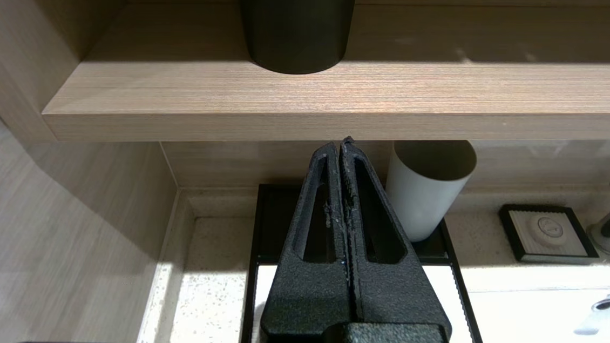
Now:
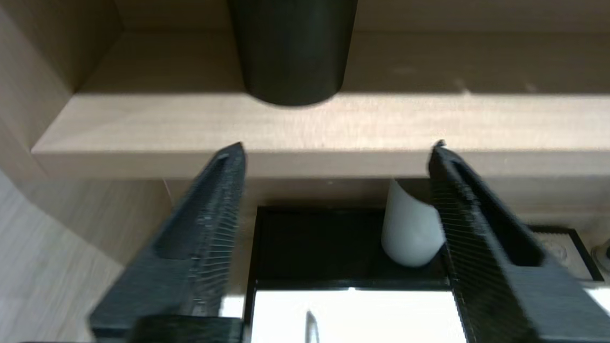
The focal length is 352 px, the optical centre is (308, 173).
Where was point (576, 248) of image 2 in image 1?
[572, 226]
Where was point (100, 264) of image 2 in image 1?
[107, 234]
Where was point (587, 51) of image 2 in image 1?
[586, 23]
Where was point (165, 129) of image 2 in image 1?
[172, 93]
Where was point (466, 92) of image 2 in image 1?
[466, 61]
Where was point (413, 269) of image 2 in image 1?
[414, 243]
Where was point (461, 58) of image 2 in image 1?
[462, 29]
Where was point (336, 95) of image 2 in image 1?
[338, 63]
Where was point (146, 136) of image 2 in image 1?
[153, 99]
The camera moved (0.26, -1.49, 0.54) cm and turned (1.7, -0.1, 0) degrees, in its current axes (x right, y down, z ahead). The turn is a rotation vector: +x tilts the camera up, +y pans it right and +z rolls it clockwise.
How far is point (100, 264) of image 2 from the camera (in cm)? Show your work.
Match in image 1: (107, 234)
Lens distortion: small
Without the rotation = (107, 234) rotated by (-1.7, 0.1, 0) degrees = (107, 245)
Parallax in y = 245 - 264 = -19 px
Pixels from centre = 245 - 173 = 72 px
Depth = (focal length * move down - pixels from centre * move ahead) / parallax = (352 * (-1.49) - 72 * 0.54) / (-19) = (-524.48 - 38.88) / (-19) = -563.36 / (-19) = 29.7 cm
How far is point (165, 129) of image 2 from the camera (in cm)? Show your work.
Match in image 1: (172, 93)
Lens distortion: small
Without the rotation = (172, 93) rotated by (-1.7, 0.1, 0) degrees = (174, 104)
Parallax in y = 104 - 129 = -25 px
Pixels from centre = 104 - 173 = -69 px
Depth = (focal length * move down - pixels from centre * move ahead) / parallax = (352 * (-1.49) - (-69) * 0.54) / (-25) = (-524.48 - (-37.26)) / (-25) = -487.22 / (-25) = 19.5 cm
